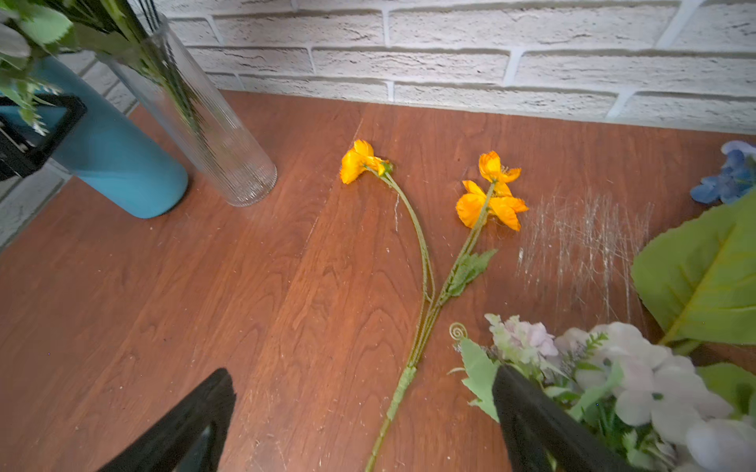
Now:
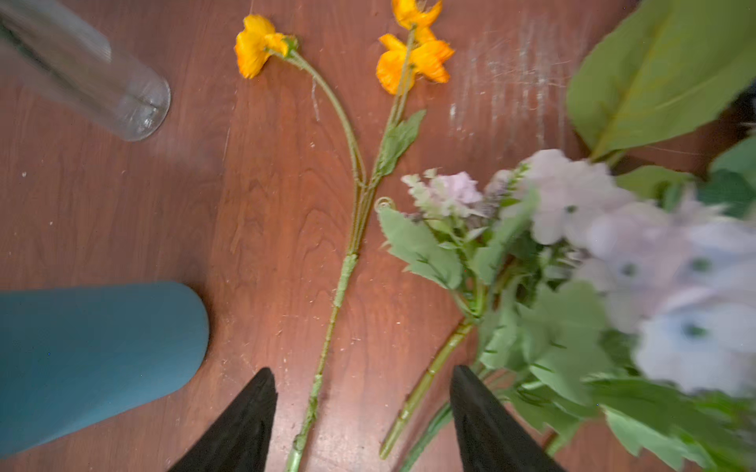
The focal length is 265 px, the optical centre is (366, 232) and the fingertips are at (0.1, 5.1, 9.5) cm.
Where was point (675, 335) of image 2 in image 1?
out of view
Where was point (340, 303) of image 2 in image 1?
[392, 415]
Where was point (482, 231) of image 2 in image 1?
[562, 392]
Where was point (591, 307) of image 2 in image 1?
out of view
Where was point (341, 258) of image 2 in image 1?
[399, 367]
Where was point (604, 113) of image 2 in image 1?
[673, 297]
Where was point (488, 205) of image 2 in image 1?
[566, 364]
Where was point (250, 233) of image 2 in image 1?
[315, 314]
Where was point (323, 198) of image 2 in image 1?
[389, 301]
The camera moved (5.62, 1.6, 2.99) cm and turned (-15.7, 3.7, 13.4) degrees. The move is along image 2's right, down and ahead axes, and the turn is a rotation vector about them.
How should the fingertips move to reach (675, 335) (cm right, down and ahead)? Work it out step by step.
Match in image 1: out of view, so can't triangulate
Depth ~ 8.4 cm
Right of the camera ~ 9.8 cm
Down from the camera ~ 3.1 cm
Offset = (right, down, depth) - fingertips = (9.8, 3.1, 8.4) - (0.1, 5.1, 9.5) = (9.7, -2.0, -1.1) cm
Between the fingers? no
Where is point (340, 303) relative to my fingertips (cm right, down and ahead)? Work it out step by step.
Match in image 1: (392, 415)
Lens distortion: small
Without the rotation = (392, 415) rotated by (15.7, -3.7, -13.4) degrees = (401, 315)
Parallax in x = 401 - 340 = 61 px
Pixels from centre = 401 - 366 = 35 px
Depth = (focal length * move right - pixels from centre * move ahead) / parallax = (265 * 5.62 - 35 * 2.99) / 61 = (1489.3 - 104.65) / 61 = 1384.65 / 61 = 22.7 cm
Right of the camera ~ -2.2 cm
Down from the camera ~ 5.6 cm
Offset = (right, down, depth) - fingertips = (-2.2, 5.6, 22.7) - (0.1, 5.1, 9.5) = (-2.3, 0.5, 13.2) cm
Between the fingers? no
